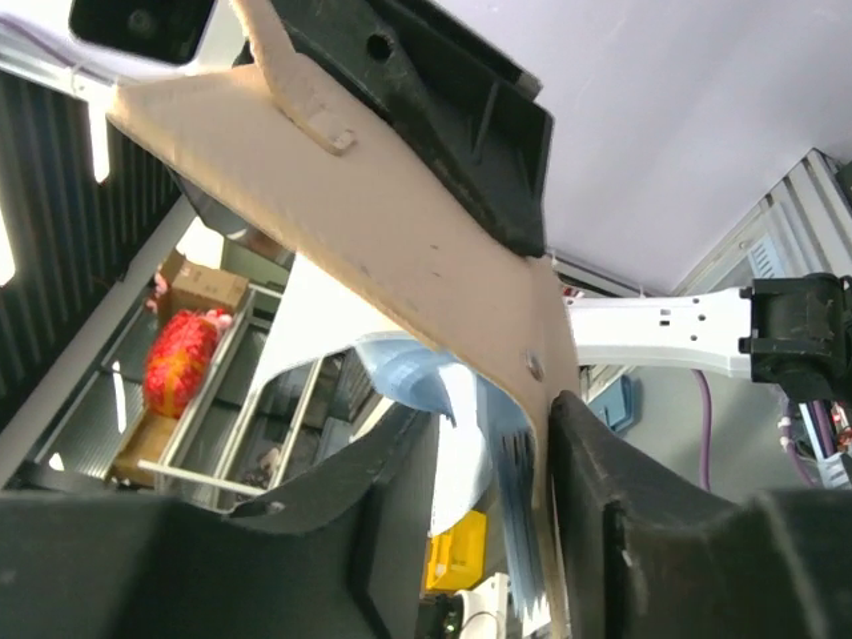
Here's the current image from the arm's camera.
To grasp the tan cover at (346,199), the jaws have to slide left.
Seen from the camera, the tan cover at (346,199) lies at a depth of 121 millimetres.
